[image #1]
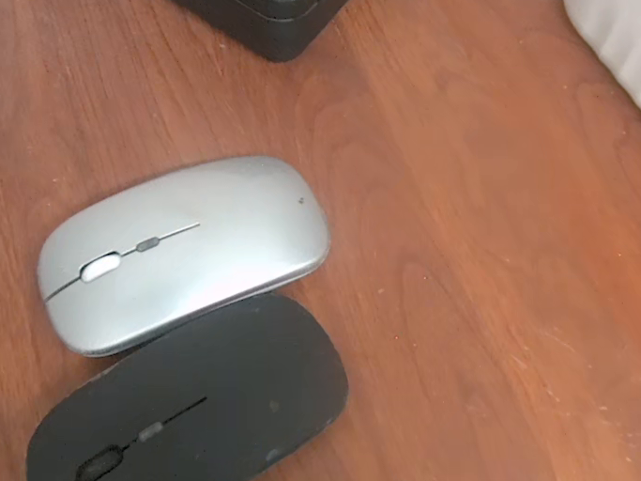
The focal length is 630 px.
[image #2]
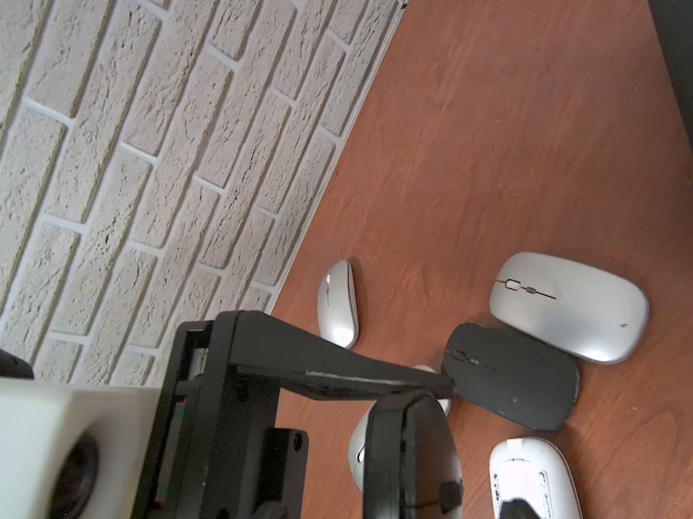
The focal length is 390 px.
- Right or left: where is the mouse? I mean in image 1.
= left
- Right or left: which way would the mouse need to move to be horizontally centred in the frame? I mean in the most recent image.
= left
